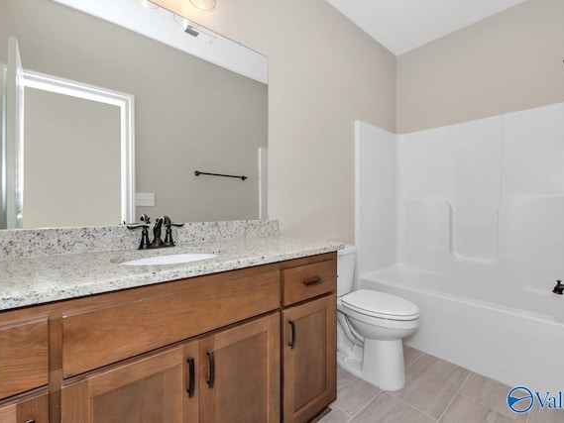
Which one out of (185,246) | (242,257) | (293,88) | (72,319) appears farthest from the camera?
(293,88)

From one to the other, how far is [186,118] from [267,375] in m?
1.26

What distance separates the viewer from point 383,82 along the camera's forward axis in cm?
254

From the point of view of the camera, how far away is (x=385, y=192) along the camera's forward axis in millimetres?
2526

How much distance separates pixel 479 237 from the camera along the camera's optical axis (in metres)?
2.17

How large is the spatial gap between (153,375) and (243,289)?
35cm

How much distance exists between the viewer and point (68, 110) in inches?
44.3

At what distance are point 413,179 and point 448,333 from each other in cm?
138

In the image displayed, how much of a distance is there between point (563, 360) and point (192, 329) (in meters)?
1.88

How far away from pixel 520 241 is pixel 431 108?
4.42 feet

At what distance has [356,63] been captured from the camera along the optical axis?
7.38 feet

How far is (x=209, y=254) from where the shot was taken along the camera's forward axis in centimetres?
118

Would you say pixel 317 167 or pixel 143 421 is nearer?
pixel 143 421

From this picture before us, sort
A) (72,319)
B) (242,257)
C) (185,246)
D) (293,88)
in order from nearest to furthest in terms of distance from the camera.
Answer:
(72,319), (242,257), (185,246), (293,88)

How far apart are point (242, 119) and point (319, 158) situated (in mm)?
641

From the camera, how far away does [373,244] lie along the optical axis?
2.37 m

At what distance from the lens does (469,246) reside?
223 cm

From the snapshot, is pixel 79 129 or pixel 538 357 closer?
pixel 79 129

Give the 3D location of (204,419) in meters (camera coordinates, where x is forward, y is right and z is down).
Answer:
(0.88, -0.25, 0.67)

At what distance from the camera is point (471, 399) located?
57.1 inches

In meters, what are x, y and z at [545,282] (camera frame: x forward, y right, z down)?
(1.87, 1.88, 0.51)

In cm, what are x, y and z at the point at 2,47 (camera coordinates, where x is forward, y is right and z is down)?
(101, -100, -59)
